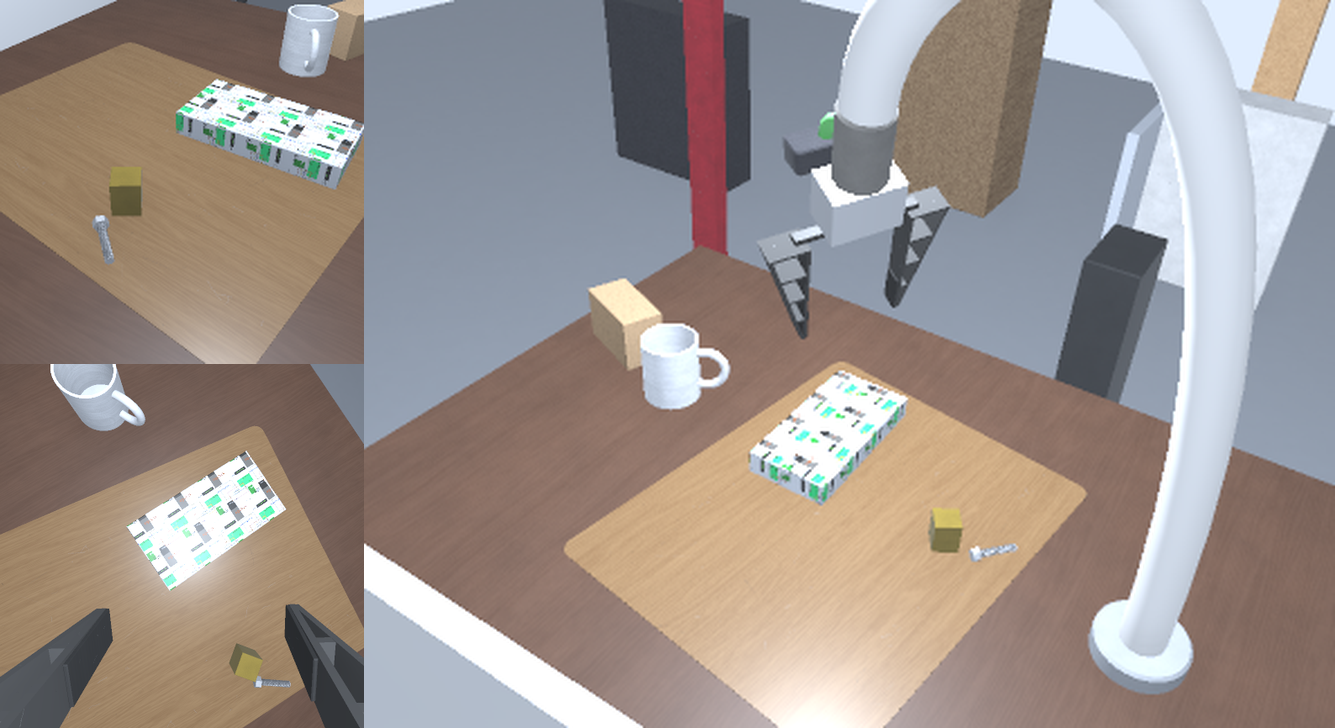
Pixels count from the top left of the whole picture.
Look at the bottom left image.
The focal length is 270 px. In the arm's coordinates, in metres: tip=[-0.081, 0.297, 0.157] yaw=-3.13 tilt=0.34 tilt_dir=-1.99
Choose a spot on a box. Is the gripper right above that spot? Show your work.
Box: at (206, 520)
Going straight down, the gripper lands at: (184, 579)
Offset right in the image ≈ 0.028 m
Offset up in the image ≈ 0.077 m
Image right, in the arm's axes = (cos(yaw), sin(yaw)) = (cos(-3.13), sin(-3.13)) = (-1.000, -0.012)
Image up, in the arm's axes = (-sin(yaw), cos(yaw)) = (0.012, -1.000)
Move = offset right × image right + offset up × image up = 0.028 × (-1.000, -0.012) + 0.077 × (0.012, -1.000) = (-0.027, -0.077) m
Target = tip + move = (-0.081, 0.297) + (-0.027, -0.077) = (-0.108, 0.220) m
Distance to move = √((-0.027)² + (-0.077)²) = 0.082 m
Lined up (within 0.02 m)? 0.082 ≥ 0.02, so no
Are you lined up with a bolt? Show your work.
Bolt: at (270, 683)
Going straight down, the gripper lands at: (184, 579)
Offset right in the image ≈ 0.112 m
Offset up in the image ≈ -0.137 m
Image right, in the arm's axes = (cos(yaw), sin(yaw)) = (cos(-3.13), sin(-3.13)) = (-1.000, -0.012)
Image up, in the arm's axes = (-sin(yaw), cos(yaw)) = (0.012, -1.000)
Move = offset right × image right + offset up × image up = 0.112 × (-1.000, -0.012) + (-0.137) × (0.012, -1.000) = (-0.114, 0.136) m
Target = tip + move = (-0.081, 0.297) + (-0.114, 0.136) = (-0.195, 0.433) m
Distance to move = √((-0.114)² + 0.136²) = 0.177 m
Lined up (within 0.02 m)? 0.177 ≥ 0.02, so no
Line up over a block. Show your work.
Block: at (245, 663)
Going straight down, the gripper lands at: (184, 579)
Offset right in the image ≈ 0.073 m
Offset up in the image ≈ -0.099 m
Image right, in the arm's axes = (cos(yaw), sin(yaw)) = (cos(-3.13), sin(-3.13)) = (-1.000, -0.012)
Image up, in the arm's axes = (-sin(yaw), cos(yaw)) = (0.012, -1.000)
Move = offset right × image right + offset up × image up = 0.073 × (-1.000, -0.012) + (-0.099) × (0.012, -1.000) = (-0.074, 0.098) m
Target = tip + move = (-0.081, 0.297) + (-0.074, 0.098) = (-0.155, 0.395) m
Distance to move = √((-0.074)² + 0.098²) = 0.123 m
Lined up to begin with (within 0.02 m)? 0.123 ≥ 0.02, so no
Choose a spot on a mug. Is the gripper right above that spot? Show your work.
Mug: at (92, 377)
Going straight down, the gripper lands at: (184, 579)
Offset right in the image ≈ -0.118 m
Offset up in the image ≈ 0.262 m
Image right, in the arm's axes = (cos(yaw), sin(yaw)) = (cos(-3.13), sin(-3.13)) = (-1.000, -0.012)
Image up, in the arm's axes = (-sin(yaw), cos(yaw)) = (0.012, -1.000)
Move = offset right × image right + offset up × image up = -0.118 × (-1.000, -0.012) + 0.262 × (0.012, -1.000) = (0.121, -0.261) m
Target = tip + move = (-0.081, 0.297) + (0.121, -0.261) = (0.040, 0.036) m
Distance to move = √(0.121² + (-0.261)²) = 0.288 m
Lined up (within 0.02 m)? 0.288 ≥ 0.02, so no
